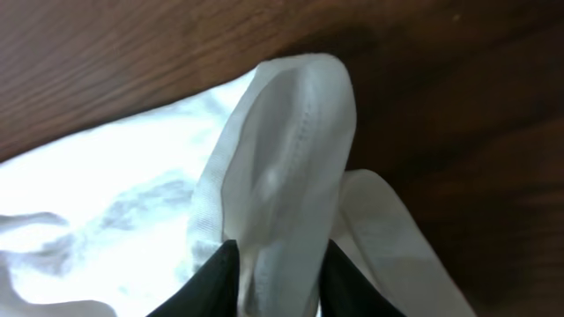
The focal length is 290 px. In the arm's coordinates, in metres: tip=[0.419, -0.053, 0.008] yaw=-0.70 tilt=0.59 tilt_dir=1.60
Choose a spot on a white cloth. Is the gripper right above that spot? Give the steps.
White cloth: pixel (212, 170)
Spot straight below the gripper: (299, 245)
Offset right in the picture ≈ -0.039 m
Offset up in the picture ≈ 0.029 m
Picture right, in the arm's axes = (cos(yaw), sin(yaw)) = (cos(-0.70), sin(-0.70)) = (0.765, -0.644)
Picture up, in the arm's axes = (-sin(yaw), cos(yaw)) = (0.644, 0.765)
Move = offset right × picture right + offset up × picture up = -0.039 × (0.765, -0.644) + 0.029 × (0.644, 0.765) = (-0.011, 0.047) m
Target = tip + move = (0.419, -0.053) + (-0.011, 0.047) = (0.408, -0.006) m
Distance to move = √((-0.011)² + 0.047²) = 0.048 m
Lined up (within 0.02 m)? 0.048 ≥ 0.02, so no
